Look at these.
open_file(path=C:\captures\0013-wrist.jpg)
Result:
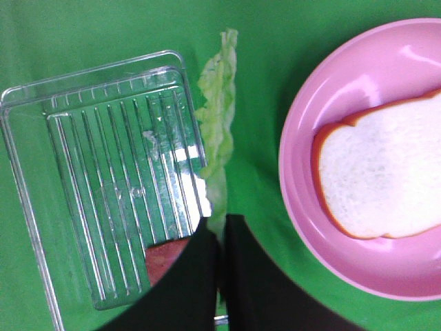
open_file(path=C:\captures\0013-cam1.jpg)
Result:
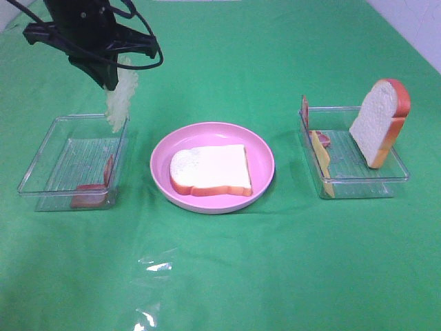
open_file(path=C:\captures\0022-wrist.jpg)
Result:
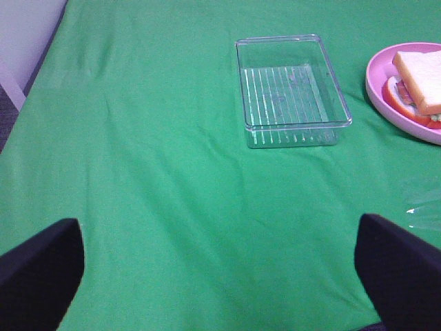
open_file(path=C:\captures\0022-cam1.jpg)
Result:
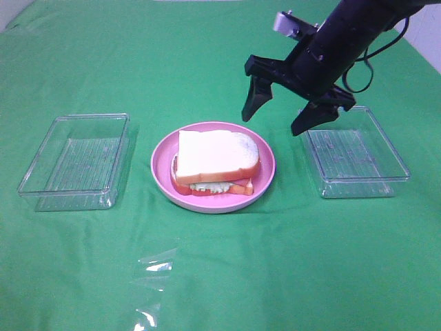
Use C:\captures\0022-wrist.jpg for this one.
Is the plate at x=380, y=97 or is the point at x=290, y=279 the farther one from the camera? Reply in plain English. The plate at x=380, y=97 is further.
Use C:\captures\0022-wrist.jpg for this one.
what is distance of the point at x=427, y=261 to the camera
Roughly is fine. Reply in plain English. I'd say 0.09 metres.
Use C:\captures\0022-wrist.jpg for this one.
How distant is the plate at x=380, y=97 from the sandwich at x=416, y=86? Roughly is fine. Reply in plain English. Roughly 0.05 metres in a straight line.
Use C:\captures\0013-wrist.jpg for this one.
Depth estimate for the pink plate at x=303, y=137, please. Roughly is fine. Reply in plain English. 0.27 metres or so.
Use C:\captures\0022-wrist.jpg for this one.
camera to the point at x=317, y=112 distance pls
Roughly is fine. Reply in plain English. Estimated at 0.50 metres.
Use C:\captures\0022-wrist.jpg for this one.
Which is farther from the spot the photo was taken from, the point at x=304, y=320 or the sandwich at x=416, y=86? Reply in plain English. The sandwich at x=416, y=86 is the farther one.
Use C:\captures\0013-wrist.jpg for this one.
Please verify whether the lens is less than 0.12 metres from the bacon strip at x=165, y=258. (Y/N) N
